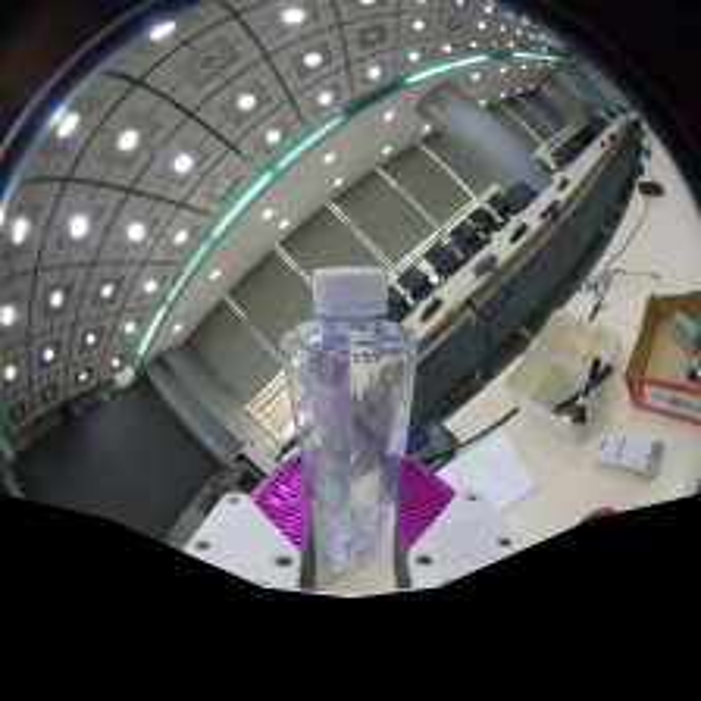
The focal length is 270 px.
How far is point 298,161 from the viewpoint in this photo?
278.5 centimetres

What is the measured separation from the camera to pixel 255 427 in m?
4.904

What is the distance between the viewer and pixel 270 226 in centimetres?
399.1

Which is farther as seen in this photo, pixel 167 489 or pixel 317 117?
pixel 167 489

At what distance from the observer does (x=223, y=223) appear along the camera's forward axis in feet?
9.844

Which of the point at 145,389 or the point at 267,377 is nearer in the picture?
the point at 145,389

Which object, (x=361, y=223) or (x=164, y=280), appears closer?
(x=164, y=280)

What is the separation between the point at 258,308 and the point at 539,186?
5.458m

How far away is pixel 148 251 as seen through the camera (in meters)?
2.079

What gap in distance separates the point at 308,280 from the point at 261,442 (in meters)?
3.202

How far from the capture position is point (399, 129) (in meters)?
3.599

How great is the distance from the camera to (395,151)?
15.003 ft

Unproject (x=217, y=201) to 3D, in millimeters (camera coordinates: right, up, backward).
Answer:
(-1493, 1630, -2433)

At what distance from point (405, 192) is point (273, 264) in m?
3.046

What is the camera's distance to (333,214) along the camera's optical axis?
4926 mm

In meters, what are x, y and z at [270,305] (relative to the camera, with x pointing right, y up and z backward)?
(-1.572, 0.846, -5.075)

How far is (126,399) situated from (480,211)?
24.488 ft

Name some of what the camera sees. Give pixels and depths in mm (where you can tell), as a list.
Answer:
- thin cable [489, 430]
- clear bottle [348, 424]
- pale bench [564, 486]: 278 mm
- white sheet [496, 470]: 437 mm
- cardboard box [668, 355]
